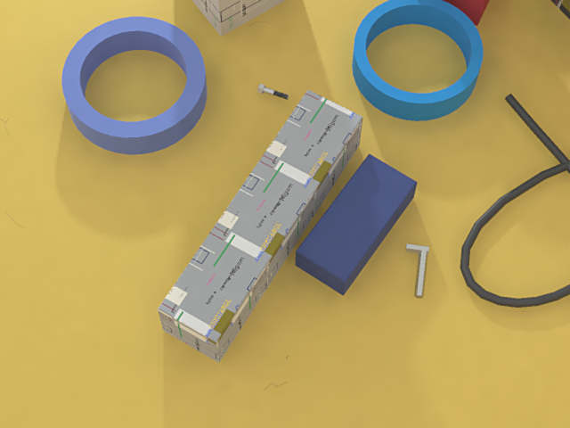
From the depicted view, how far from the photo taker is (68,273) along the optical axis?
762mm

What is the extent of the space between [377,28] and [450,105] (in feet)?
0.27

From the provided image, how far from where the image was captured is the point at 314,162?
2.474ft

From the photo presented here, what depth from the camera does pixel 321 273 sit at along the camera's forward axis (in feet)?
2.45

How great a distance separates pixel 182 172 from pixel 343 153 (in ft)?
0.38

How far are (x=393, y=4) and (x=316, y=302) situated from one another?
23.2 centimetres

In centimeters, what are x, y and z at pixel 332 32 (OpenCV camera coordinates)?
(3.6, -13.5, 84.9)

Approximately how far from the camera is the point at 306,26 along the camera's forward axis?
0.85 meters

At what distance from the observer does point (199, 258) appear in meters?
0.72

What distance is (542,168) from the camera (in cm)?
79.9

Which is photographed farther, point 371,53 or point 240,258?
point 371,53

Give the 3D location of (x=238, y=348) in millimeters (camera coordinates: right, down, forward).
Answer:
(-30, 87, 740)

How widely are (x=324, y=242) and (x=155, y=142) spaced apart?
5.61 inches

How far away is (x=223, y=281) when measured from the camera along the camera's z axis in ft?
2.35

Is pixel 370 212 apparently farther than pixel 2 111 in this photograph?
No

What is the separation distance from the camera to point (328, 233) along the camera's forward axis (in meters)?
0.75
